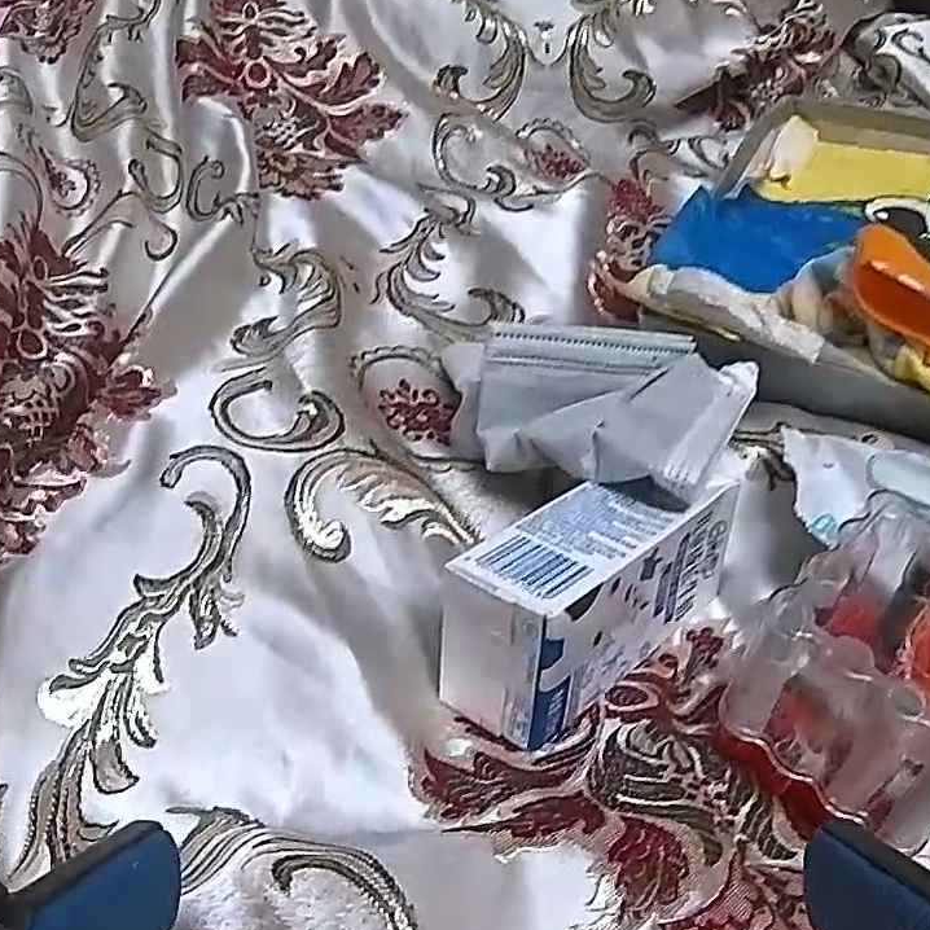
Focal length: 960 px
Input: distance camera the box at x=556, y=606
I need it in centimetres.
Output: 26 cm
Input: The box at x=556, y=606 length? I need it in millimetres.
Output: 97 mm
